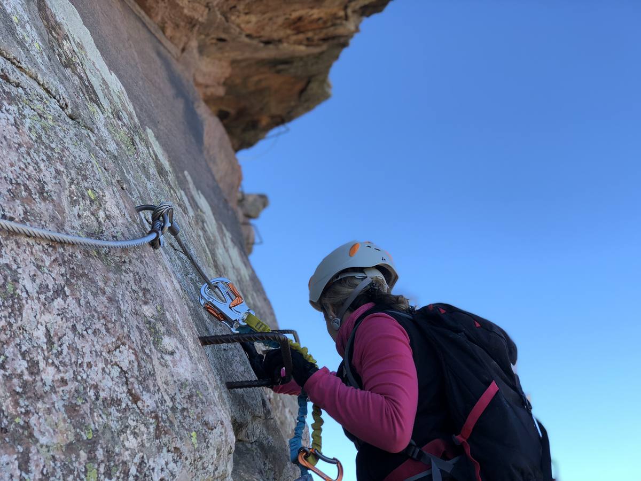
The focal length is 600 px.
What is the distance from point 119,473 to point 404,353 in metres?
1.28

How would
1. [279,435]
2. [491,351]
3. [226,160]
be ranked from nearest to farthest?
1. [491,351]
2. [279,435]
3. [226,160]

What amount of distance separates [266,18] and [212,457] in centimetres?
662

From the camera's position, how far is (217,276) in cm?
443

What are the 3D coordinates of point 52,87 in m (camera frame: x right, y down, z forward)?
(-1.06, -0.60, 2.35)

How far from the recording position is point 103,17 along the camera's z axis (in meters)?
4.46

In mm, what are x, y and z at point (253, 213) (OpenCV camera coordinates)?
(-1265, -513, 11336)

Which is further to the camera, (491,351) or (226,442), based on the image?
(491,351)

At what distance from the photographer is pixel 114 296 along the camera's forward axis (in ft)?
6.77

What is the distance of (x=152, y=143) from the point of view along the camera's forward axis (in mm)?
4285

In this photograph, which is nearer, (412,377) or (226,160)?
(412,377)

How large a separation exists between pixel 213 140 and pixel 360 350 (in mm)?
5216

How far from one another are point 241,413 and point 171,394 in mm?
1005

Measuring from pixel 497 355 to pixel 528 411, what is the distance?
295mm

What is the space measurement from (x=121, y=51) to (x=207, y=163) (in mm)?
2264

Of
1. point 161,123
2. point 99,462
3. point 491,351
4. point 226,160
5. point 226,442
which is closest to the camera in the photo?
point 99,462

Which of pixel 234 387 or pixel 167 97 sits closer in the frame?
pixel 234 387

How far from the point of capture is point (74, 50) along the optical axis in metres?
3.28

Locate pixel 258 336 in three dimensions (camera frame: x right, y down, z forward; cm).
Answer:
(-29, 46, 283)

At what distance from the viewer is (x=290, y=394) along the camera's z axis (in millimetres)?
3365

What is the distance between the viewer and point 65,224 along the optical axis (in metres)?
2.01

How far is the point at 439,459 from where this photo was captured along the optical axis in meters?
2.64

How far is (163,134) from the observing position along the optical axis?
4918 mm
